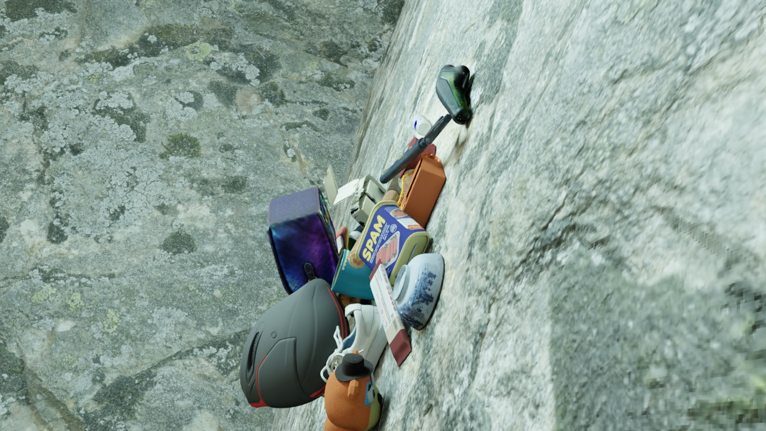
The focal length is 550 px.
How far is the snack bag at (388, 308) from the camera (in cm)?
83.5
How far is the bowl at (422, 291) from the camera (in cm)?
77.8
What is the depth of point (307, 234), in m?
1.12
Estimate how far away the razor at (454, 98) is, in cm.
90.8
